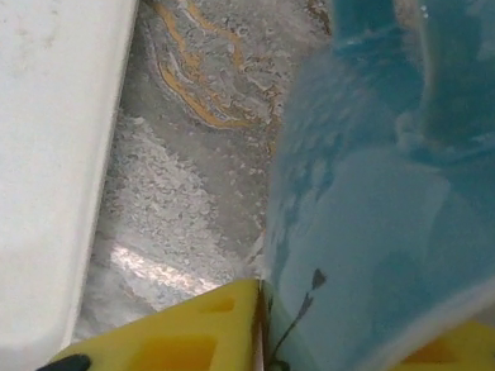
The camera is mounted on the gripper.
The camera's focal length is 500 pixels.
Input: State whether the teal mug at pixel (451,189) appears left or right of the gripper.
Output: right
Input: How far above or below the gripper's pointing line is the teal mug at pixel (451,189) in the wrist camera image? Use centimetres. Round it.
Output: up by 4
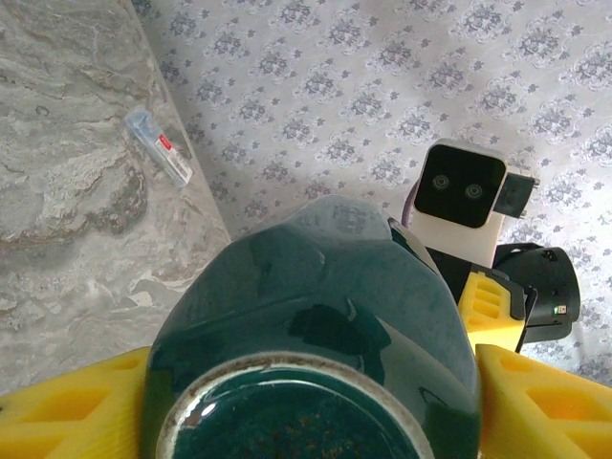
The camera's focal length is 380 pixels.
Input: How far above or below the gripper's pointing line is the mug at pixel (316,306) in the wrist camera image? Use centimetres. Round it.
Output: up by 3
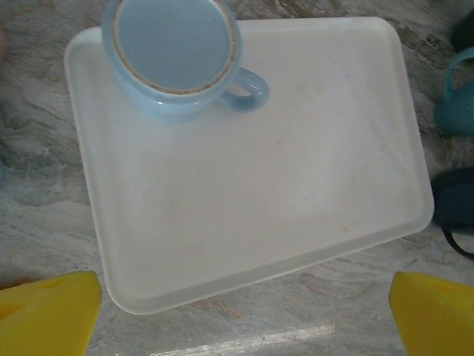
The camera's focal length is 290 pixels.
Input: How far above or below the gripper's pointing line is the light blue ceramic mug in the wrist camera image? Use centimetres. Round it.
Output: up by 6
